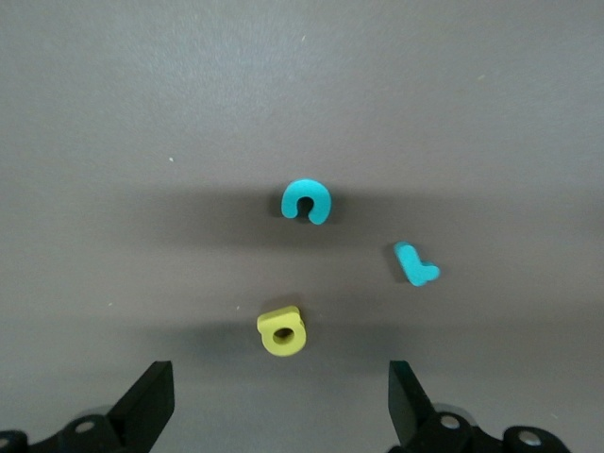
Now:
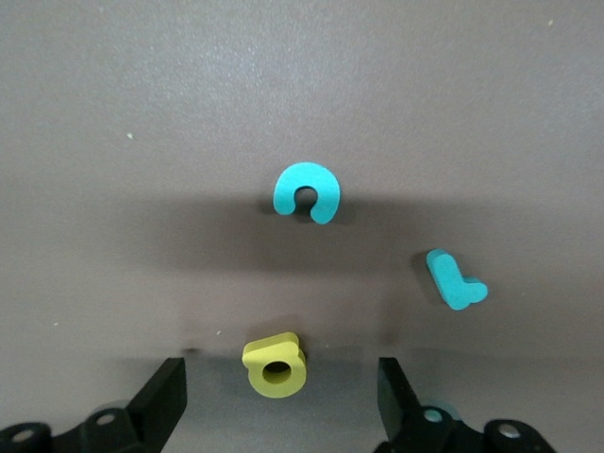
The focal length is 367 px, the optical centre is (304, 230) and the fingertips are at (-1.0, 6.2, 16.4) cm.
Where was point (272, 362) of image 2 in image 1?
[280, 328]
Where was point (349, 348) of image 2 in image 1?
[337, 317]
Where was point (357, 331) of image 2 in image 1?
[343, 304]
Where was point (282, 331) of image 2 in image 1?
[287, 305]
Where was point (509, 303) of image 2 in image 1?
[456, 280]
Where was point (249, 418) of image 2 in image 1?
[261, 372]
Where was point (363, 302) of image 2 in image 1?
[348, 282]
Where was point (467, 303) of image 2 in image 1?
[424, 281]
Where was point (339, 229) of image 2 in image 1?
[329, 227]
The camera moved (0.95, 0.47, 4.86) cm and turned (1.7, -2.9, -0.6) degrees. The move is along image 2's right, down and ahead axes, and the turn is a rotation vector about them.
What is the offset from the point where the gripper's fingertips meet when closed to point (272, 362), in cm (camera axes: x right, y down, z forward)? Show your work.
Same point in image 1: (280, 328)
Lens distortion: small
Without the rotation = (280, 328) rotated by (-1.7, 2.9, 0.6) degrees = (297, 339)
Parallax in x = 297 - 272 = 25 px
Pixels from centre = 297 - 304 = -7 px
Depth = (focal length · move right - pixels from centre · move ahead) / parallax = (367 · 0.95 - (-7) · 4.86) / 25 = (348.65 - (-34.02)) / 25 = 382.67 / 25 = 15.3 cm
Right of the camera = (x - centre x) · depth / focal length = (272 - 304) · 15.3 / 367 = -1.3 cm
Down from the camera = (y - centre y) · depth / focal length = (362 - 230) · 15.3 / 367 = 5.5 cm
Offset = (right, down, depth) - fingertips = (-1.3, 5.5, 15.3) - (-1.0, 6.2, 16.4) = (-0.3, -0.7, -1.1) cm
Would the fingertips close on that exact spot? yes
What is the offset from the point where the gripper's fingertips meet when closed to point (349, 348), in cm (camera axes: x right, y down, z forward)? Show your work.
Same point in image 1: (337, 317)
Lens distortion: small, but the parallax is too slight for a reliable depth
Depth ≈ 15.9 cm
Right of the camera = (x - centre x) · depth / focal length = (349 - 304) · 15.9 / 367 = 1.9 cm
Down from the camera = (y - centre y) · depth / focal length = (348 - 230) · 15.9 / 367 = 5.1 cm
Offset = (right, down, depth) - fingertips = (1.9, 5.1, 15.9) - (-1.0, 6.2, 16.4) = (2.9, -1.1, -0.5) cm
Would the fingertips close on that exact spot? maybe
